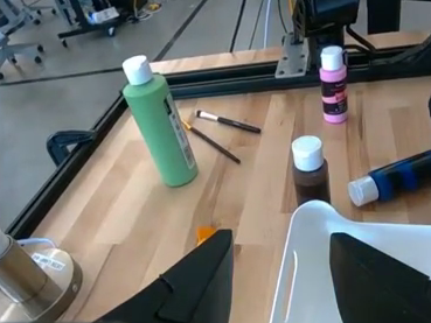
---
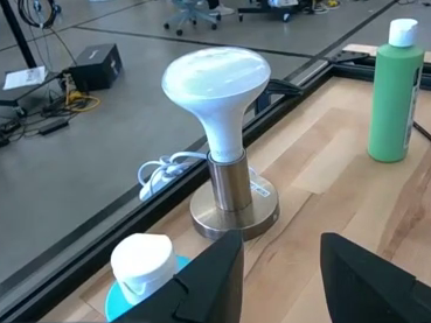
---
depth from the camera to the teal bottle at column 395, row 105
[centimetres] 42.6 cm
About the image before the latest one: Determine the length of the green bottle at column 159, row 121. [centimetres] 16.5 cm
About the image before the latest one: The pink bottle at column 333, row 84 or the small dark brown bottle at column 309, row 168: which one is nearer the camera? The small dark brown bottle
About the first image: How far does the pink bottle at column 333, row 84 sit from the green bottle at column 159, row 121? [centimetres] 22.6 cm
